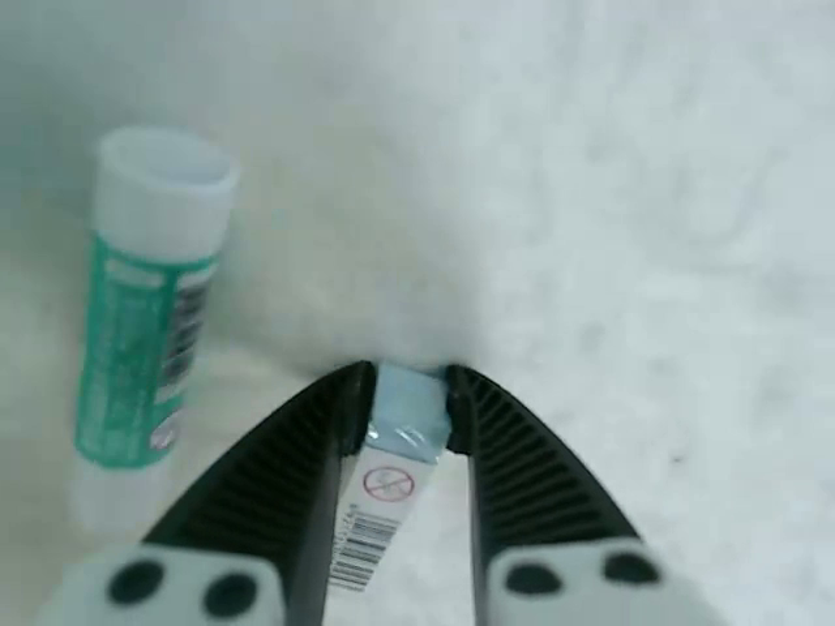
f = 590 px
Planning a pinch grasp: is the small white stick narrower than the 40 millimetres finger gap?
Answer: Yes.
